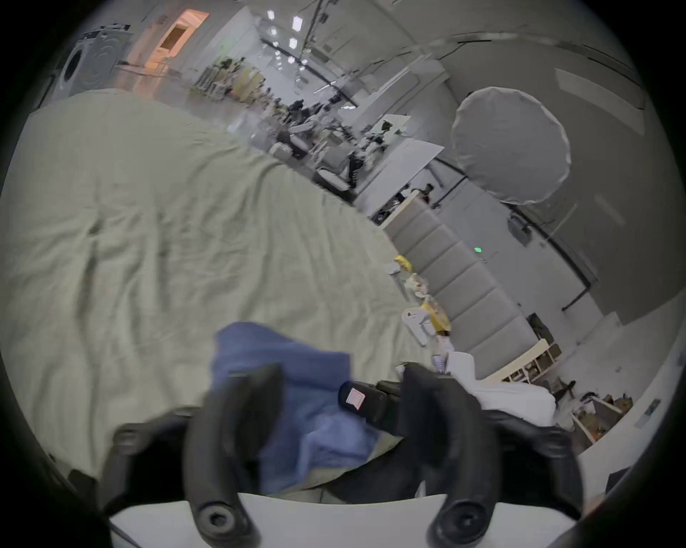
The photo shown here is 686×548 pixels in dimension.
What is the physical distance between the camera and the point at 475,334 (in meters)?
0.760

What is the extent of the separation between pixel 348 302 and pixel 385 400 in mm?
319

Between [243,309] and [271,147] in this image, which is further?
[271,147]

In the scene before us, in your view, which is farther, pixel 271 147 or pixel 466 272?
pixel 271 147

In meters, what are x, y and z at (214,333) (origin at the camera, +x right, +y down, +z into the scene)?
(-0.157, 0.072, 0.209)

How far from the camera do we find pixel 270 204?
0.521 m

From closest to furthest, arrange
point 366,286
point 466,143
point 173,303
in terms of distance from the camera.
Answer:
point 173,303
point 366,286
point 466,143

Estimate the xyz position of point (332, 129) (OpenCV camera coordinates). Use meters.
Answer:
(-0.203, -2.814, 3.286)

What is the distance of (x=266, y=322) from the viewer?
28.1 cm

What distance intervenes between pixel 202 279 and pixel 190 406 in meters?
0.171

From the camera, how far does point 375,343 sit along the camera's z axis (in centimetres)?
44.3

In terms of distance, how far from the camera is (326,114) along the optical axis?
119.93 inches

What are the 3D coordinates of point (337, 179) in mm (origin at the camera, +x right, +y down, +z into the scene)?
(-87, -1425, 2813)

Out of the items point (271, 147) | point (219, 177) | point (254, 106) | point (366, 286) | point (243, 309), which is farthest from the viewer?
point (254, 106)

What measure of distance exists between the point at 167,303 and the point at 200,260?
0.095 metres

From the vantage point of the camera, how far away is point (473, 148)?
1030mm

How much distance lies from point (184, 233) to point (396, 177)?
10.612 ft

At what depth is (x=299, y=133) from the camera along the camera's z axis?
3306mm

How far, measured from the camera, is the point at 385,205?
113.86 inches

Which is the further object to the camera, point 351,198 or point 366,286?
point 351,198

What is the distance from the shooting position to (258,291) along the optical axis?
0.308 meters

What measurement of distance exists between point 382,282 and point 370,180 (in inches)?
132.62

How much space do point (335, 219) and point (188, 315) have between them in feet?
2.361
